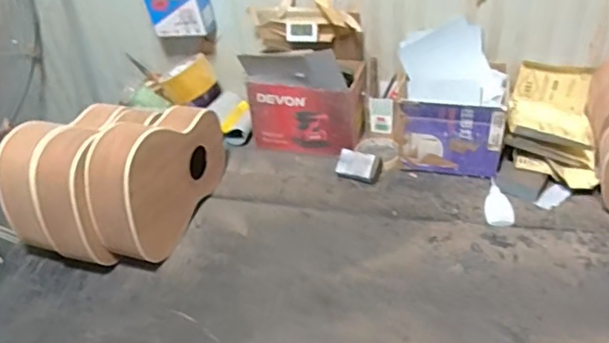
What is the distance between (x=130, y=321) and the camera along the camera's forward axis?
764 mm

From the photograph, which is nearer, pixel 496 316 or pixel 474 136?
pixel 496 316

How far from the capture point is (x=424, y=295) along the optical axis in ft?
2.457

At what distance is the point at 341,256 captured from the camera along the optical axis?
0.822 metres

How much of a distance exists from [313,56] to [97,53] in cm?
54.8

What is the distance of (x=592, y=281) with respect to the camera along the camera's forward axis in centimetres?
73.6

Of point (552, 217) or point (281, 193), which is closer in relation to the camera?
point (552, 217)

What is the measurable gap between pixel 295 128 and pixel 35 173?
429 millimetres

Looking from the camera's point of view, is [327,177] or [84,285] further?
[327,177]

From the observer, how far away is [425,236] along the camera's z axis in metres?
0.838

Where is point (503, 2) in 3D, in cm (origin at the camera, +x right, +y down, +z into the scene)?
(32.1, -27.2, 87.5)

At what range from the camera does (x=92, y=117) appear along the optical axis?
91.0cm

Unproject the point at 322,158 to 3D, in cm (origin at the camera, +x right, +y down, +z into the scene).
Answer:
(3.3, -2.3, 98.2)

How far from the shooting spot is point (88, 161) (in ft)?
2.467

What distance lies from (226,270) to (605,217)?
57.3 cm

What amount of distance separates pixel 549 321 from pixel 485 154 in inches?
11.57

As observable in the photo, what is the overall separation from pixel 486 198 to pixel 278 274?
1.157 feet

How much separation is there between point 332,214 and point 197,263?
22.8cm

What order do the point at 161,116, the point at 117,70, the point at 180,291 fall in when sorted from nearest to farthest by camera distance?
the point at 180,291 < the point at 161,116 < the point at 117,70

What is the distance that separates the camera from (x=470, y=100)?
36.35 inches

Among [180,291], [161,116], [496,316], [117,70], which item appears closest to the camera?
[496,316]

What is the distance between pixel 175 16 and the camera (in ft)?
3.254

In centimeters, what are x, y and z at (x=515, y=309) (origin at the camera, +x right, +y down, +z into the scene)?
(27.5, 18.1, 71.0)
